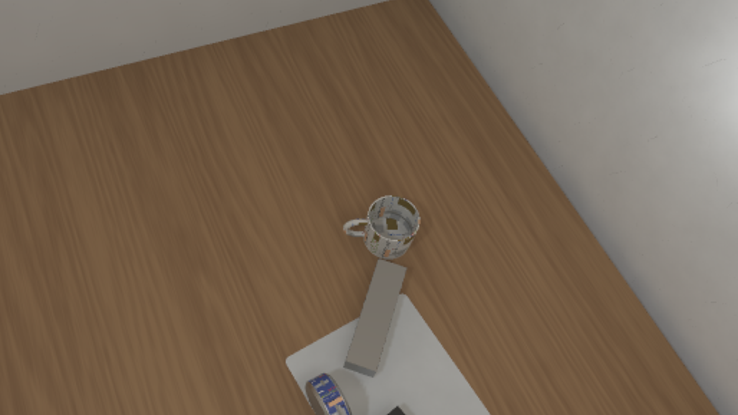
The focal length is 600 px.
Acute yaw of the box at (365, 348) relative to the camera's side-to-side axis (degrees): 74 degrees
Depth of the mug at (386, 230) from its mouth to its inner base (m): 0.065 m
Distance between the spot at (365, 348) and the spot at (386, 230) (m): 0.229 m
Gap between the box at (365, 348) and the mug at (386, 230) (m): 0.018 m
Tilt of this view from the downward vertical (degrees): 32 degrees
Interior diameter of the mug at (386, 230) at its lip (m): 0.082 m
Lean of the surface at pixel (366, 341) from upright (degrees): 90 degrees
